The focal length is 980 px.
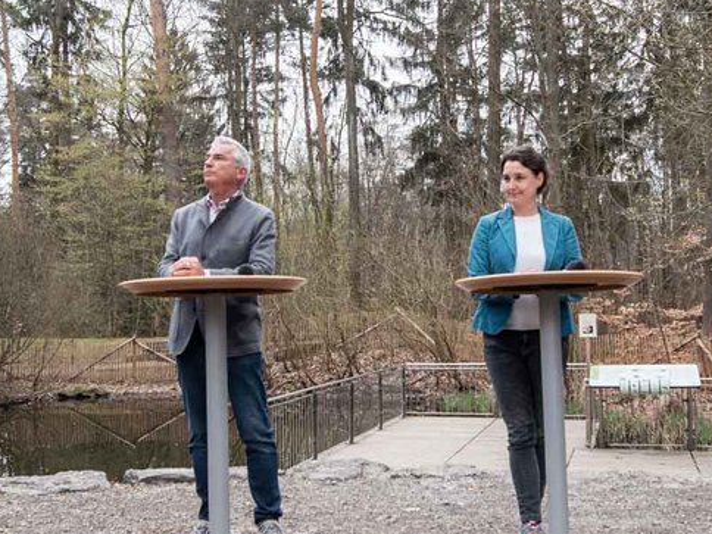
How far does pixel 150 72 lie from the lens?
1977 cm

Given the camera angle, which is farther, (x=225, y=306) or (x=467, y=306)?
(x=467, y=306)

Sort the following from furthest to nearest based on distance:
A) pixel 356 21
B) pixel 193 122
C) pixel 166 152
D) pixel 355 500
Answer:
pixel 193 122, pixel 356 21, pixel 166 152, pixel 355 500

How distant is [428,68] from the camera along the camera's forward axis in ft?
67.0

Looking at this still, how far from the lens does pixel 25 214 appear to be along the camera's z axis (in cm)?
1843

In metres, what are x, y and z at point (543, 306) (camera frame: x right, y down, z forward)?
(0.64, 0.13, 3.37)

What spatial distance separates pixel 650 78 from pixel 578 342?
18.1 feet

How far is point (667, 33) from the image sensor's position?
6.76m

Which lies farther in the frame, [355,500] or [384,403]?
[384,403]

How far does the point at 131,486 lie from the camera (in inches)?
238

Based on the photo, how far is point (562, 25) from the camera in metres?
13.5

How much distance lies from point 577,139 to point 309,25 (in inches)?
273

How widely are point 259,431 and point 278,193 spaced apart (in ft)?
53.1

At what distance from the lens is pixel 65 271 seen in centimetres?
1881

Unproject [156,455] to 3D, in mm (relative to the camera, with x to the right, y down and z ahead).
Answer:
(-2401, 2258, 11970)

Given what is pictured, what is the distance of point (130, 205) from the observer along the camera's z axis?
20.8 metres

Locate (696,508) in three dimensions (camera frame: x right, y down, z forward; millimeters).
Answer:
(1694, 1195, 4936)

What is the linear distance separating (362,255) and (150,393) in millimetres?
5346

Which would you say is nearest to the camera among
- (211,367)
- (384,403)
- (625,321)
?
(211,367)

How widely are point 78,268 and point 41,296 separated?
2.67m

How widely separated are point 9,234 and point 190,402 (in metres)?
14.1

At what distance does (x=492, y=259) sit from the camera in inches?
150
